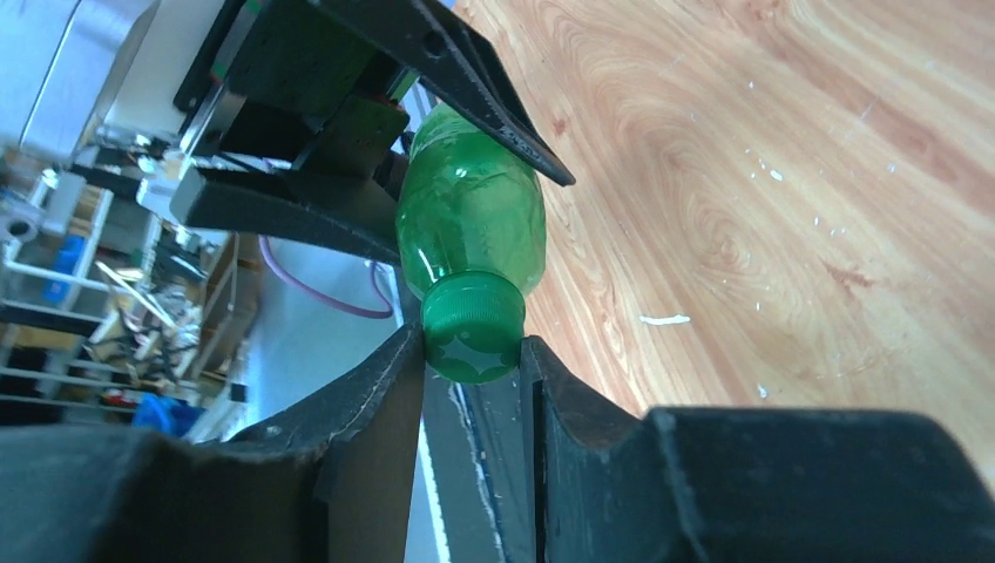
The distance from the gripper fingertips to the green cap near (473,327) is what, in centimeters? Format: JSON
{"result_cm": 1.3}
